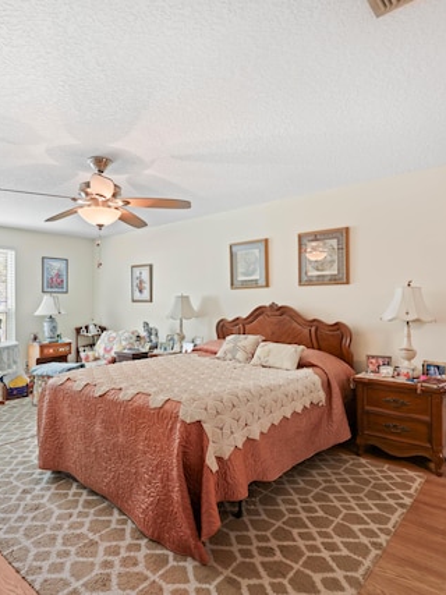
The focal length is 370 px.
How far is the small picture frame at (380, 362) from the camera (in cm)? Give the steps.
Endpoints: (365, 363), (392, 363)
Real size ≈ 24.3 cm
Size in pixels = 392 - 365 = 27 px
Distance from the camera = focal length × real size / size in pixels = 370 × 24.3 / 27 = 333.0 cm
